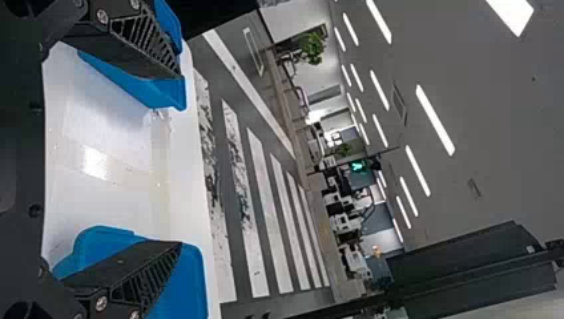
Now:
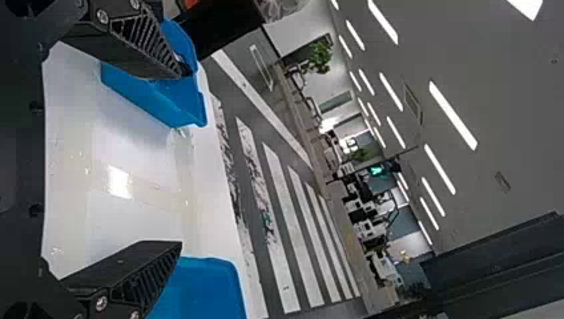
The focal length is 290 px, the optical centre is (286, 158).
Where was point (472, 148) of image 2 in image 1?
[450, 153]
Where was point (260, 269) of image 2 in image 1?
[232, 252]
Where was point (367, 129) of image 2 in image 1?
[353, 125]
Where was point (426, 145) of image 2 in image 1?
[407, 146]
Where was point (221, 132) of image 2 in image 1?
[205, 113]
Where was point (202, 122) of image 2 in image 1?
[182, 106]
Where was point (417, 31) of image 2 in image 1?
[410, 32]
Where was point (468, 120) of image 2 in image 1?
[449, 126]
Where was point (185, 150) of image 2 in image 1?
[162, 133]
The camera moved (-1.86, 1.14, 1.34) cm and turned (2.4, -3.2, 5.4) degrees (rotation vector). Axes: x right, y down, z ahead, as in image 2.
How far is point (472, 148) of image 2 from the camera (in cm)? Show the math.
Match in image 1: (450, 153)
Lens distortion: small
Corrected for the turn = (450, 153) rotated by (-2.4, 3.2, -5.4) degrees = (471, 148)
Shift in x = 471 − 472 = -1 px, too small to triangulate
Depth ≈ 415.8 cm
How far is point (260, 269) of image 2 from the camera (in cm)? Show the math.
Match in image 1: (232, 252)
Lens distortion: small
Corrected for the turn = (232, 252) rotated by (-2.4, 3.2, -5.4) degrees = (258, 269)
Shift in x = 258 − 260 = -2 px, too small to triangulate
Depth ≈ 243.4 cm
